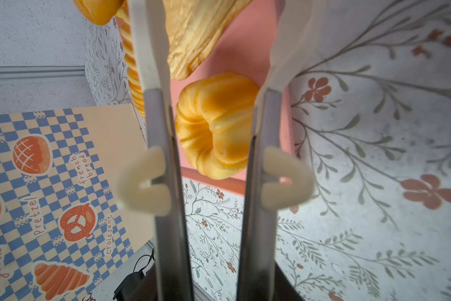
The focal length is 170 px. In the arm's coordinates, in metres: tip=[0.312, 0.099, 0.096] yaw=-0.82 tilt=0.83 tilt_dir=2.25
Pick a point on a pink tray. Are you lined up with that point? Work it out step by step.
Pink tray: at (240, 54)
Spot straight below the gripper: (285, 179)
Error right in the picture ≈ -0.053 m
Error up in the picture ≈ 0.093 m
Picture right, in the arm's axes = (cos(yaw), sin(yaw)) = (cos(-0.82), sin(-0.82)) = (0.682, -0.731)
Picture up, in the arm's axes = (-sin(yaw), cos(yaw)) = (0.731, 0.682)
Move = error right × picture right + error up × picture up = -0.053 × (0.682, -0.731) + 0.093 × (0.731, 0.682) = (0.032, 0.102) m
Target = tip + move = (0.312, 0.099) + (0.032, 0.102) = (0.344, 0.201) m
Length of the move = √(0.032² + 0.102²) = 0.107 m
Lined up (within 0.02 m)? 0.107 ≥ 0.02, so no
